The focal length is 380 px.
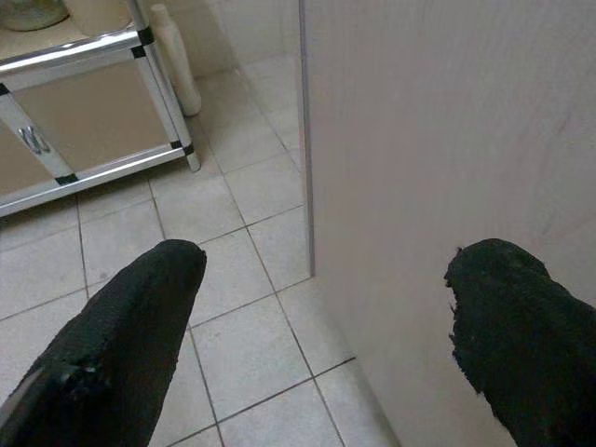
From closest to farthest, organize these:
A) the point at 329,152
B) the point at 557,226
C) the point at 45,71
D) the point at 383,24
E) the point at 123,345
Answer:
the point at 123,345 < the point at 557,226 < the point at 383,24 < the point at 329,152 < the point at 45,71

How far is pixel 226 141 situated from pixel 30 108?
46.8 centimetres

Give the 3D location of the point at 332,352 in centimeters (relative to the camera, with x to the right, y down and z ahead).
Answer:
(6.7, 25.7, 73.1)

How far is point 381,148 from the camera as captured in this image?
0.267m

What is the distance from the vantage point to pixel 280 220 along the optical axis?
3.019 feet

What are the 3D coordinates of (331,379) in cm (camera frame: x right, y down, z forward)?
(6.1, 29.7, 70.1)

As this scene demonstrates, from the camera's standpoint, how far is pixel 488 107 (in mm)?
164

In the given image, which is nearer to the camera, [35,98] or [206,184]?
[35,98]

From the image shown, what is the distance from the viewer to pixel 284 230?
2.961 feet

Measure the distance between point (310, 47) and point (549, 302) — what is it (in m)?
0.291

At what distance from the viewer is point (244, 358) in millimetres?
735

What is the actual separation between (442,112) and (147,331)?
0.177 m

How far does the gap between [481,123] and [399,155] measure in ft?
0.261

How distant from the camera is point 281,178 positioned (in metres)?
0.994

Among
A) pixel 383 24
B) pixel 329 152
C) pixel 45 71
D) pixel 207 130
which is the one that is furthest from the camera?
pixel 207 130

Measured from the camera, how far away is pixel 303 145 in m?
0.427

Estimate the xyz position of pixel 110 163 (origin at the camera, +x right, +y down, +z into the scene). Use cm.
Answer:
(-45.7, -13.6, 91.8)

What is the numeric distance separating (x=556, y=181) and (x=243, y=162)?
3.050ft

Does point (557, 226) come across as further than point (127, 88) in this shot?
No

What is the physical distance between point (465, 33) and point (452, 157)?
62 mm

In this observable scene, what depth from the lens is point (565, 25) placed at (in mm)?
122

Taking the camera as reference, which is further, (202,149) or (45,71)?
(202,149)

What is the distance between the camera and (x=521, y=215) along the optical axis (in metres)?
0.170
